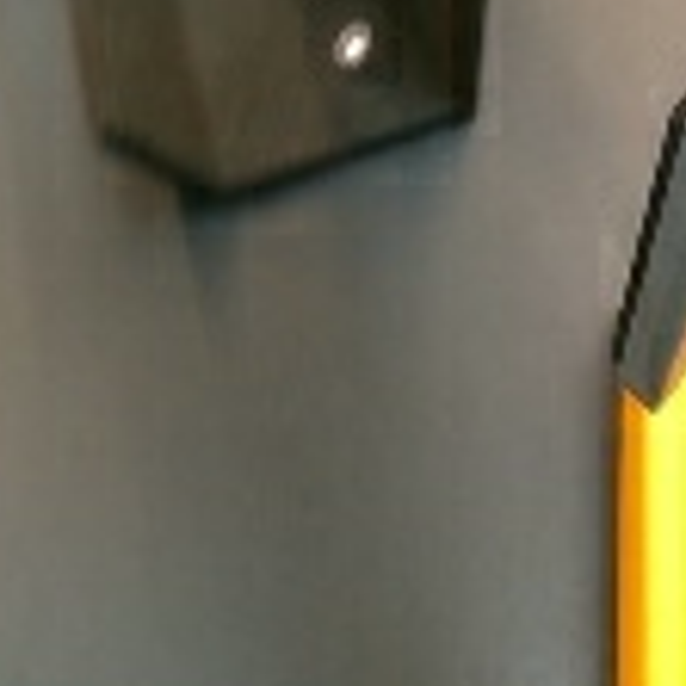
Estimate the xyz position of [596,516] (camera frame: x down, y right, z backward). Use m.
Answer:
(0.032, 0.062, -0.236)

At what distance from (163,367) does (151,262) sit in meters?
0.026

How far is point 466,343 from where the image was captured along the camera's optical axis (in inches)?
10.06

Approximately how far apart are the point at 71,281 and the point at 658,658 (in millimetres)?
167

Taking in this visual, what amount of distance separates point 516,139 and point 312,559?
11.2cm

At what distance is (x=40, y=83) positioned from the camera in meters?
0.294

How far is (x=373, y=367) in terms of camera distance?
0.254 metres

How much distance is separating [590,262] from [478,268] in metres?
0.031

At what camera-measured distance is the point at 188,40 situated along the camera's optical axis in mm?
288

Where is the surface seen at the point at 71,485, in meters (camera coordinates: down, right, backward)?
(0.026, -0.067, -0.244)

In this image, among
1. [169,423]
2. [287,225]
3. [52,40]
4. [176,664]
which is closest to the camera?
[176,664]

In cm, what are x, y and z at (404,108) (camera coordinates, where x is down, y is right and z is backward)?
(-5.1, 1.8, -27.7)

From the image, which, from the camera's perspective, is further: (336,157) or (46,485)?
(336,157)

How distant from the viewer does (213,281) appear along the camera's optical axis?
265 millimetres

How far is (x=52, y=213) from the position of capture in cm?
27.6

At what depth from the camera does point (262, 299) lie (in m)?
0.262

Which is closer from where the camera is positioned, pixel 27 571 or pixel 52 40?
pixel 27 571

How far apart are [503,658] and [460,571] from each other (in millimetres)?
18

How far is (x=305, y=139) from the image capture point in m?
0.274

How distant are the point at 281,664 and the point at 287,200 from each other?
0.325ft

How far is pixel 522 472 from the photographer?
0.241 metres

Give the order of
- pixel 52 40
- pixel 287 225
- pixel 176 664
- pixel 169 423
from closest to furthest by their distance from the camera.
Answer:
1. pixel 176 664
2. pixel 169 423
3. pixel 287 225
4. pixel 52 40

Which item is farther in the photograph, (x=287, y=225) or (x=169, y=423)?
(x=287, y=225)
